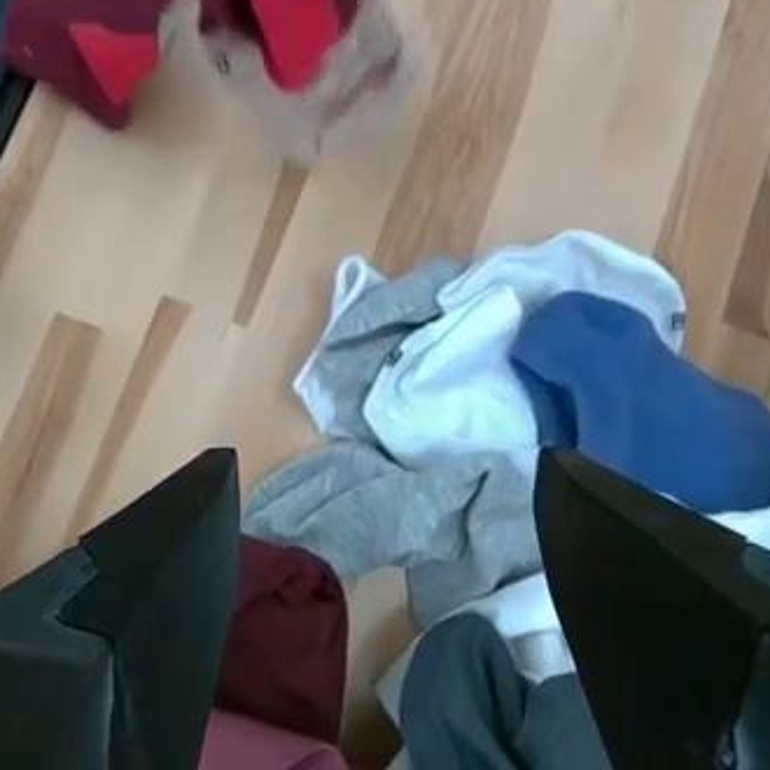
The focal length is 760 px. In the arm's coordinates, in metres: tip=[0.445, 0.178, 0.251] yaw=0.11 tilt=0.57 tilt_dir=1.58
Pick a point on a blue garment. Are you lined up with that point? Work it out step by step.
Blue garment: pixel (652, 407)
Where the gripper would land: (304, 502)
Offset right in the image ~ 0.149 m
Offset up in the image ~ 0.040 m
Image right, in the arm's axes = (cos(yaw), sin(yaw)) = (cos(0.11), sin(0.11)) = (0.994, 0.110)
Image up, in the arm's axes = (-sin(yaw), cos(yaw)) = (-0.110, 0.994)
Move = offset right * image right + offset up * image up = 0.149 * (0.994, 0.110) + 0.040 * (-0.110, 0.994) = (0.144, 0.056) m
Goal = tip + move = (0.445, 0.178) + (0.144, 0.056) = (0.589, 0.234) m
Distance to move = sqrt(0.144**2 + 0.056**2) = 0.155 m
Lined up (within 0.02 m)? 0.155 >= 0.02, so no
